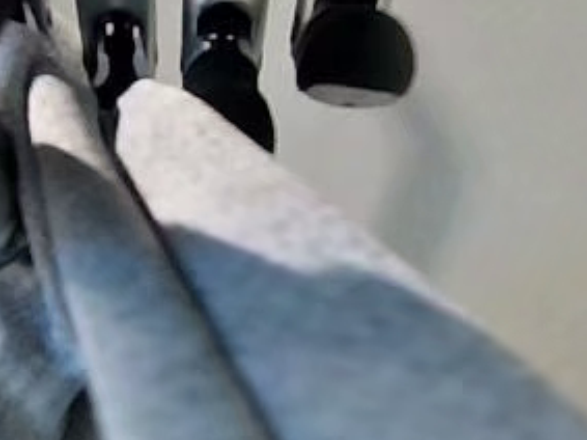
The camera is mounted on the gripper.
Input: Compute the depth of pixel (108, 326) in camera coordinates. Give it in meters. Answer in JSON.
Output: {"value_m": 0.068}
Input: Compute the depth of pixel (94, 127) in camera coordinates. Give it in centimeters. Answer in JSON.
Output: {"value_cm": 9.2}
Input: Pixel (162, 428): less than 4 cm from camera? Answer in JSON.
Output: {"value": false}
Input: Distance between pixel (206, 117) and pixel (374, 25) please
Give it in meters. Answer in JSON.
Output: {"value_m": 0.050}
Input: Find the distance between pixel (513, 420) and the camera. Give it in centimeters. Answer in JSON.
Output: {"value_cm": 6.1}
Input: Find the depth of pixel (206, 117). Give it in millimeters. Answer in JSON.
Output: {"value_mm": 93}
